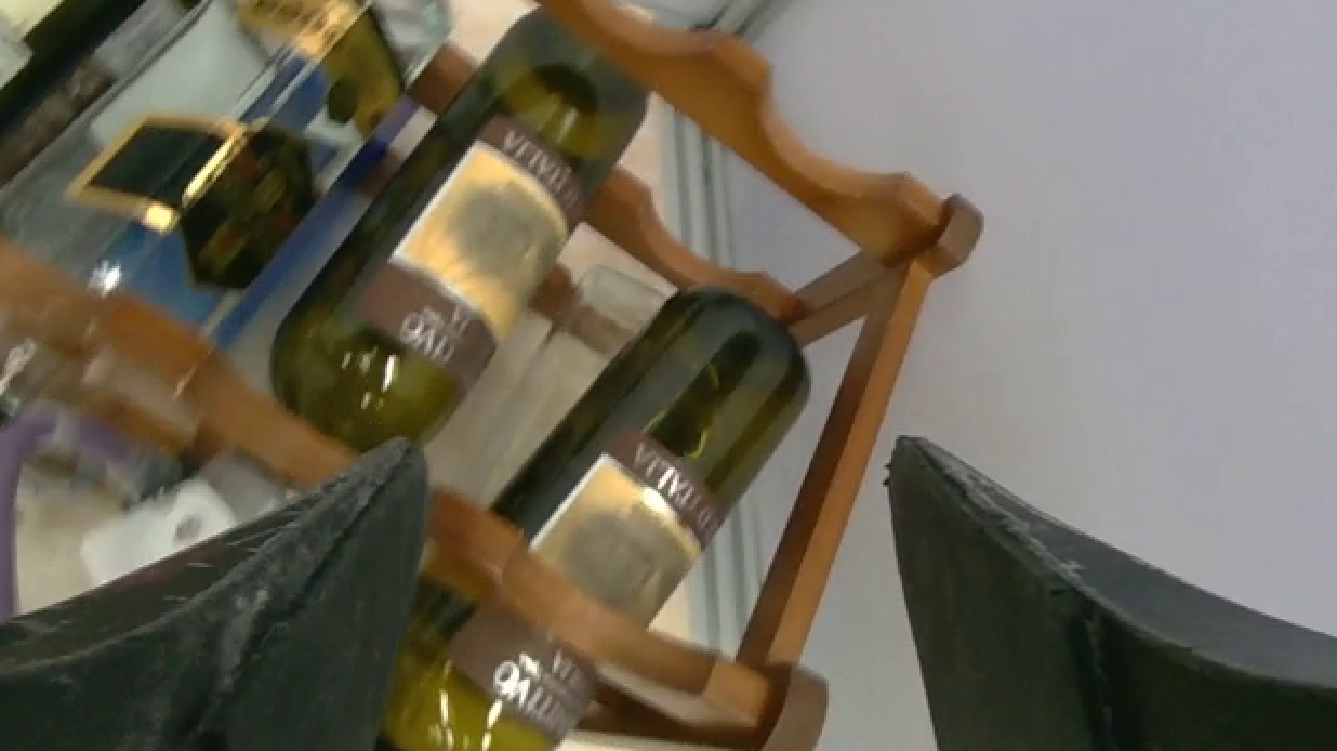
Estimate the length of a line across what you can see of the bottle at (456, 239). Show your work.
Real span ~ 6.8 cm
Edges: (388, 186), (528, 295)
Span in pixels = sqrt((528 - 388)**2 + (295 - 186)**2) = 177 px
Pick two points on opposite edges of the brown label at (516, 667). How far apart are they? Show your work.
Real span ~ 5.2 cm
Edges: (462, 628), (583, 715)
Span in pixels = sqrt((583 - 462)**2 + (715 - 628)**2) = 149 px
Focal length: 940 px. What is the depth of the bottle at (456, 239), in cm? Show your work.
Depth = focal length * real span / span in pixels = 940 * 6.8 / 177 = 36.1 cm
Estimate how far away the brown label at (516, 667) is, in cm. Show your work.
Depth = focal length * real span / span in pixels = 940 * 5.2 / 149 = 32.8 cm
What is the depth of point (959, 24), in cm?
52.8
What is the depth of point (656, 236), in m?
0.46
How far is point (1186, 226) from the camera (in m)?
0.39
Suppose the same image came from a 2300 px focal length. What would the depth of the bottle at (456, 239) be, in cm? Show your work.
Depth = focal length * real span / span in pixels = 2300 * 6.8 / 177 = 88.4 cm
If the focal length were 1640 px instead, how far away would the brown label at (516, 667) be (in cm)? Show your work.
Depth = focal length * real span / span in pixels = 1640 * 5.2 / 149 = 57.2 cm
